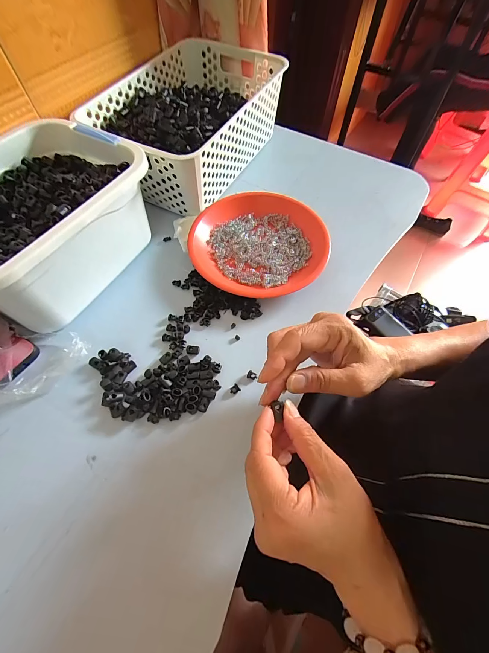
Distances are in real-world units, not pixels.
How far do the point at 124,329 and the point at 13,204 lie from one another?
0.19 meters

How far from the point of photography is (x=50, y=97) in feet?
1.25

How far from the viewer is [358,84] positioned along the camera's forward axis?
1.19m

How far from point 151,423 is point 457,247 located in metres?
1.55

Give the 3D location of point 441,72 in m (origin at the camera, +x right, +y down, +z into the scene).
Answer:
(0.721, -0.930, 1.038)

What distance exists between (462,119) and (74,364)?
208.7 cm

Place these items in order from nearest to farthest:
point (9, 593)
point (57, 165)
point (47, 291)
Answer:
point (9, 593), point (47, 291), point (57, 165)

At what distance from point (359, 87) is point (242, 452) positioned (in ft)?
5.07

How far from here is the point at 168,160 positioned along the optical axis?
35.7 centimetres

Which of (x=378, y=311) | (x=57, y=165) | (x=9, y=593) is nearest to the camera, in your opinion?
(x=9, y=593)

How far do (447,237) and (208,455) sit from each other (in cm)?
150.6

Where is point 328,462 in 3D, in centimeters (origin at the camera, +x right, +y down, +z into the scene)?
(6.0, 9.7, 20.3)

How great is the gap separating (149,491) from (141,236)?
318 mm

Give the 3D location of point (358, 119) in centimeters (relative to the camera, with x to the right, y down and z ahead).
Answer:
(69.6, -126.3, 173.6)

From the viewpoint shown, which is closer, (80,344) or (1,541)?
(1,541)

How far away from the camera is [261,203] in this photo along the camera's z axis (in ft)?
1.46

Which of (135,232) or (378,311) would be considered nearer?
(135,232)

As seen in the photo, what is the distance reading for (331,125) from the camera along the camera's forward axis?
1.64 metres

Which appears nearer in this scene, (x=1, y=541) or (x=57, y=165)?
(x=1, y=541)

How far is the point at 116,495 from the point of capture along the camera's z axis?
26.3 centimetres

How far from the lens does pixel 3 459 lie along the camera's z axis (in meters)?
0.28

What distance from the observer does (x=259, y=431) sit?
0.692 feet

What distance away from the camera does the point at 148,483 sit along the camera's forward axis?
0.27 meters
